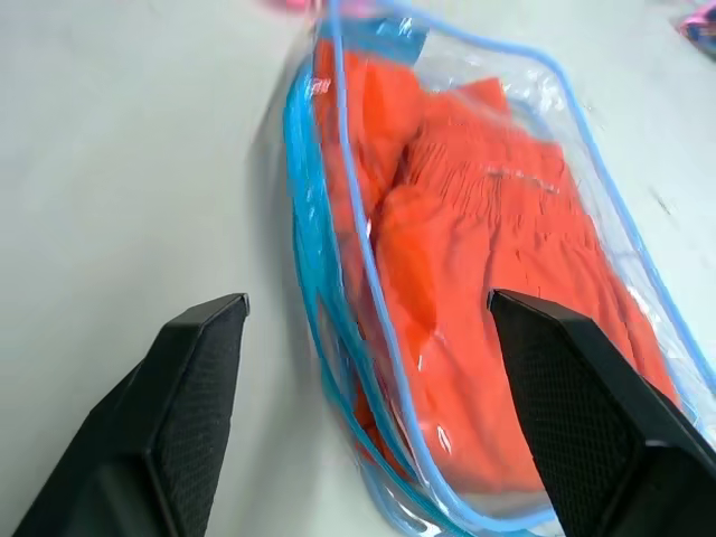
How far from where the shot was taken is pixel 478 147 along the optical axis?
0.721 ft

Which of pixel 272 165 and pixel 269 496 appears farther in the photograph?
pixel 272 165

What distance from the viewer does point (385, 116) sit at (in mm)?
203

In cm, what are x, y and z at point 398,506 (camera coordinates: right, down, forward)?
(1.7, 8.0, 14.9)

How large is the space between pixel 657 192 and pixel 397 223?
26.4 cm

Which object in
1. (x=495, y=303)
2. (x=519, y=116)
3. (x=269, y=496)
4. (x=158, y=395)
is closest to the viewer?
(x=158, y=395)

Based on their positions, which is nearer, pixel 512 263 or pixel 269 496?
pixel 269 496

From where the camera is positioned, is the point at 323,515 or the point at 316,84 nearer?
the point at 323,515

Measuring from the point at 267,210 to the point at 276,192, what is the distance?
1.1 cm

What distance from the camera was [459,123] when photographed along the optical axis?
0.737ft

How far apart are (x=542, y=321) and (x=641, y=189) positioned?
12.00 inches

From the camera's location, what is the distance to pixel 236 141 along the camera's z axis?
0.680 feet

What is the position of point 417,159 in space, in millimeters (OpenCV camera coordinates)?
(31, -51, 199)

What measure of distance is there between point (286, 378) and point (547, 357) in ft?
0.336

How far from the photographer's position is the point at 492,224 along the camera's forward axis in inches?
7.60

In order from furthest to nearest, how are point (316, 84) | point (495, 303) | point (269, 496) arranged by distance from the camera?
1. point (316, 84)
2. point (269, 496)
3. point (495, 303)

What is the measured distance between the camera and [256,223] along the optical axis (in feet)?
0.616

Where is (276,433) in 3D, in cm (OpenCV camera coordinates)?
(-2.5, 5.5, 14.9)

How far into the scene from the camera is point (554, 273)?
0.630ft

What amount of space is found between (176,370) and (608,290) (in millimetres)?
201

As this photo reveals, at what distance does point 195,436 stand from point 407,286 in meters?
0.100

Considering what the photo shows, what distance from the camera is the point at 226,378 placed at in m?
0.086

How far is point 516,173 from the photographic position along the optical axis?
8.73 inches
